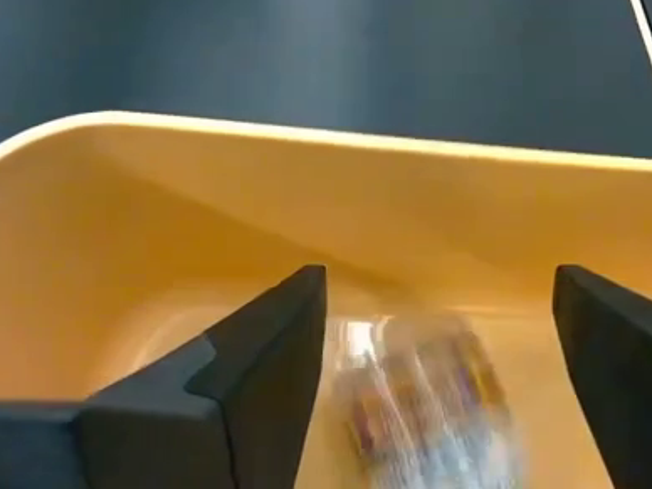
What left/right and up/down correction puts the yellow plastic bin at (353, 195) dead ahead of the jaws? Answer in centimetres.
1.9 left, 1.1 up
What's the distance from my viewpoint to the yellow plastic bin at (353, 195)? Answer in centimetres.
12.7
